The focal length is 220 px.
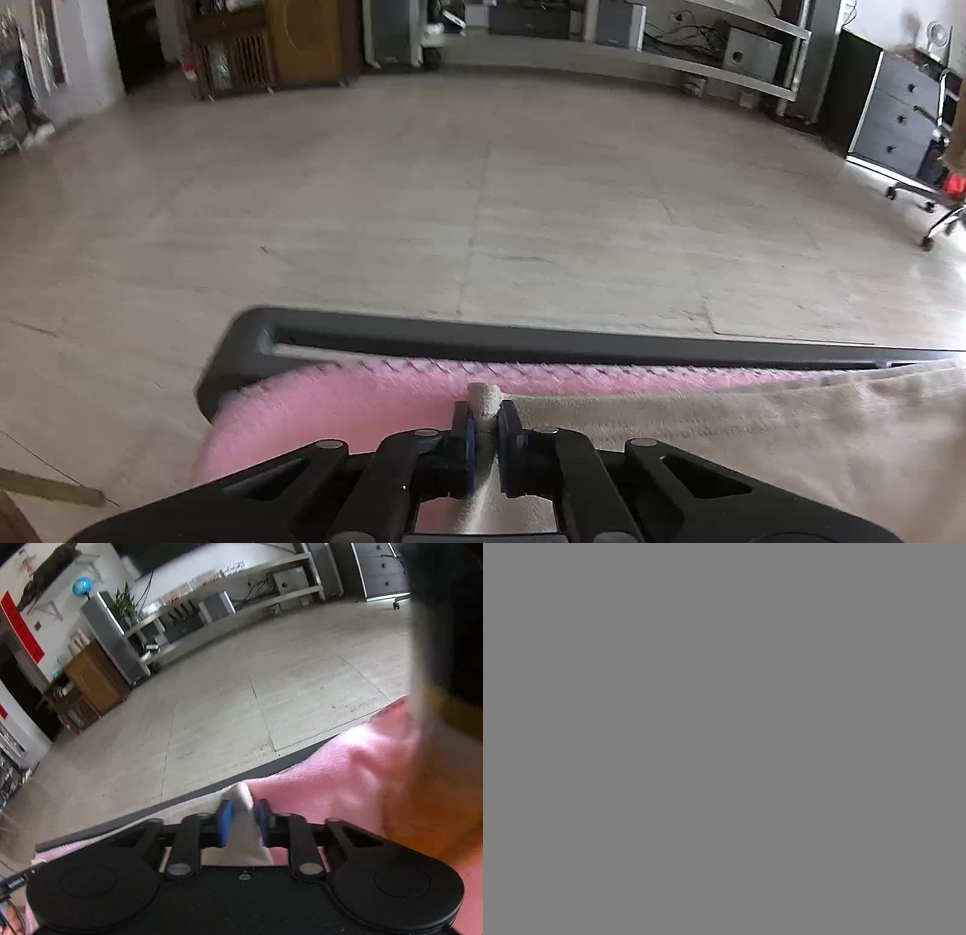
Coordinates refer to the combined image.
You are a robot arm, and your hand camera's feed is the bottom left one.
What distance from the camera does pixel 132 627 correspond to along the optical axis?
1468 millimetres

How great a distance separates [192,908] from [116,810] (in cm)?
98.0

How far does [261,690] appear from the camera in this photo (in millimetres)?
957

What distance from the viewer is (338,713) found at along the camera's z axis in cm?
69.7

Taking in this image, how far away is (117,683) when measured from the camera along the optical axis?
1.70 m

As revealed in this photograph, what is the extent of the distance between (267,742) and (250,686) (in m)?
0.39

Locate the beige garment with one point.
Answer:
[242,805]

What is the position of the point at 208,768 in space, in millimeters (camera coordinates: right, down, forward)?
(-130, 58, 768)

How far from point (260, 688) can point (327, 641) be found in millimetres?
488

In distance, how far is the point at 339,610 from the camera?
1338 mm

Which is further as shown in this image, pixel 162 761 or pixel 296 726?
pixel 162 761

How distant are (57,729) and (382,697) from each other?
156.20 inches

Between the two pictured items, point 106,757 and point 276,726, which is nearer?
point 276,726

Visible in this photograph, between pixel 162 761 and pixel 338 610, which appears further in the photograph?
pixel 338 610

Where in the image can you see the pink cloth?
[347, 772]

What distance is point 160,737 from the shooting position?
41.57 inches

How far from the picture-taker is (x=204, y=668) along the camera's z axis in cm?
143.3

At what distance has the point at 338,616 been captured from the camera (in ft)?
4.11

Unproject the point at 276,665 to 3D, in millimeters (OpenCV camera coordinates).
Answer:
(148, -428, 1063)
